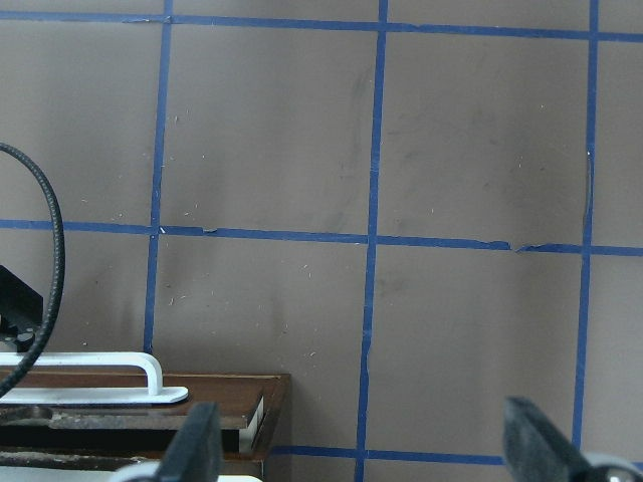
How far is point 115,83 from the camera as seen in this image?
0.525 meters

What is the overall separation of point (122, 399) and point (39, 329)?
0.274ft

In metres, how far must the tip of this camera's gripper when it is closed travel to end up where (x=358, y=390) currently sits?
0.374

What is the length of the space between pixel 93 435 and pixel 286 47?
0.422 metres

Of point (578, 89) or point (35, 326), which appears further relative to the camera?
point (578, 89)

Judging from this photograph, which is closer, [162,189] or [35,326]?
[35,326]

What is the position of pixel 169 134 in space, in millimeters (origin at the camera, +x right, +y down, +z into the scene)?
(-172, -122, 524)

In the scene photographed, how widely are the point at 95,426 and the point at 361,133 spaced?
376 mm

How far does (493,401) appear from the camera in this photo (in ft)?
1.690

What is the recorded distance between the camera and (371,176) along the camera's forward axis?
0.519m

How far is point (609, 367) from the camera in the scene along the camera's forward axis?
513mm

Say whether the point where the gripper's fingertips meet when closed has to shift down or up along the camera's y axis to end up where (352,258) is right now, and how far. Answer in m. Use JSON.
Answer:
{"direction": "up", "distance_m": 0.040}

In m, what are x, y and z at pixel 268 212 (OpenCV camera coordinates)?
(-0.060, -0.034, 0.521)

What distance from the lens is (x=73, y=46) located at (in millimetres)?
526

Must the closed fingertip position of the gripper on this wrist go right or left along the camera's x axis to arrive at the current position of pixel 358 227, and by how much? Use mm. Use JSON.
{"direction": "right", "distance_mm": 27}

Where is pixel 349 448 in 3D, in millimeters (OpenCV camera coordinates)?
(29, 229, 518)

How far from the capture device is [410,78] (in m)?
0.519

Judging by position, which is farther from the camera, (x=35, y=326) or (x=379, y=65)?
(x=379, y=65)

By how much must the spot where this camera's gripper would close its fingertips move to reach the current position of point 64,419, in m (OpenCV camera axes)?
(-0.201, 0.071, 0.179)

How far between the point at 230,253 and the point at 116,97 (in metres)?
0.219

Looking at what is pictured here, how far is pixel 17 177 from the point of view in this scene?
52.7cm

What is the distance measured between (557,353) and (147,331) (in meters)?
0.456

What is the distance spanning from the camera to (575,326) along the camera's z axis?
51.4 cm

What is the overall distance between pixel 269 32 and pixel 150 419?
1.353 feet

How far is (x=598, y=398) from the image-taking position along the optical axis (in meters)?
0.513
